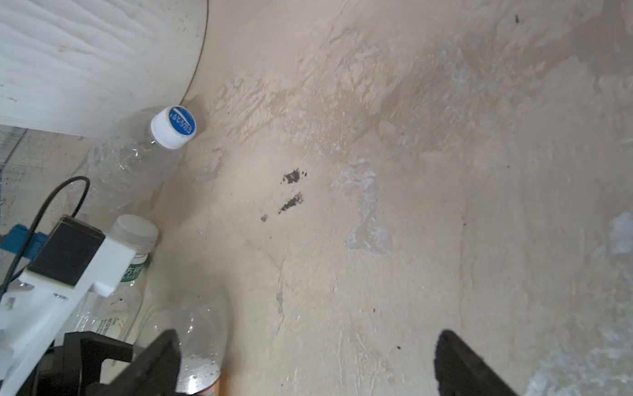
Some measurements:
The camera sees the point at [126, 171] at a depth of 10.5 in.
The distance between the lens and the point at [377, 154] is 7.6 in.
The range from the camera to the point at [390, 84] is 7.5 in.
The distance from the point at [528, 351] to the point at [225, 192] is 8.7 in.
